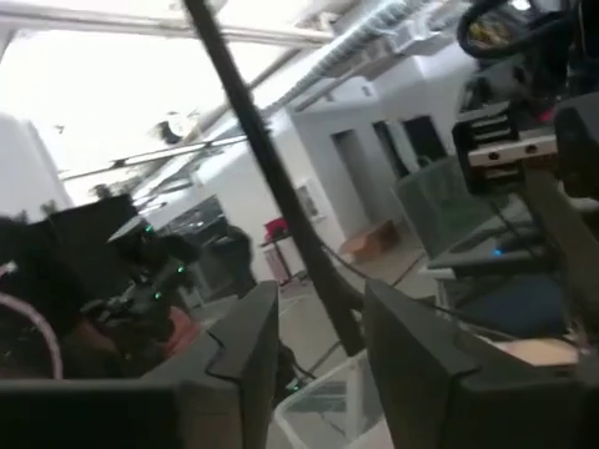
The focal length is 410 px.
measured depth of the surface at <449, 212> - 1.75 m
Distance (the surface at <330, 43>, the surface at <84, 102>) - 2.74 m
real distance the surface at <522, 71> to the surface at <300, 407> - 0.47 m
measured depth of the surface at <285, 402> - 0.54 m
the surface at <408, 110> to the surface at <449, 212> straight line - 4.60 m
